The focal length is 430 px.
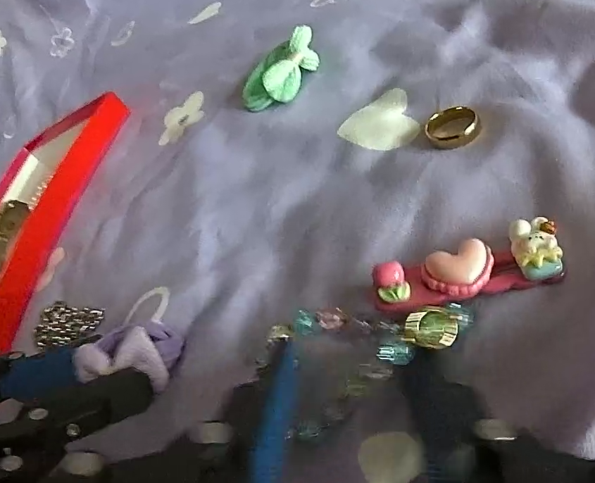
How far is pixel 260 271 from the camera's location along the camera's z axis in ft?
0.557

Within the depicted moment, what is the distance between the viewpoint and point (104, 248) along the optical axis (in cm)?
24.2

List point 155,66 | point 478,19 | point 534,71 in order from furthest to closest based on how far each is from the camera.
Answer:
point 155,66 → point 478,19 → point 534,71

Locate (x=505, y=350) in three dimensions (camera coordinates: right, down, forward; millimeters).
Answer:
(54, 29, 102)

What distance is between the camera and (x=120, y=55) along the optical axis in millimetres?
415

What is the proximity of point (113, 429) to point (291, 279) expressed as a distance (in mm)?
95

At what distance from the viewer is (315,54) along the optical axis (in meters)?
0.220

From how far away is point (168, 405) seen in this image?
147 mm

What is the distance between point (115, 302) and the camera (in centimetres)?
20.6

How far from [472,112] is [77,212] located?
0.273 metres

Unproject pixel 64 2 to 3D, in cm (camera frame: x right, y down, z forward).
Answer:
(-32.8, -32.0, 46.5)

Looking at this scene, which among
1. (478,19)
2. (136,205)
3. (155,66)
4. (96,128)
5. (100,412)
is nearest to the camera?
(100,412)

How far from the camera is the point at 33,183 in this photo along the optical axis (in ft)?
1.324

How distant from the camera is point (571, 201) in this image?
4.60 inches

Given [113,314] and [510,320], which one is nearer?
[510,320]

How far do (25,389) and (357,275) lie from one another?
5.82 inches

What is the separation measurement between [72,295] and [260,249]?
13.7cm

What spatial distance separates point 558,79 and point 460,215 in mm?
83

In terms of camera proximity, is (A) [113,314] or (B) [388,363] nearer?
(B) [388,363]

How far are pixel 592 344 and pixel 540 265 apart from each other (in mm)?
28

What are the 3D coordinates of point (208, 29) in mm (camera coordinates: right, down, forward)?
(-80, -180, 335)

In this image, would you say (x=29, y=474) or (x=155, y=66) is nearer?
(x=29, y=474)

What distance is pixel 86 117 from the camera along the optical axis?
1.228 feet
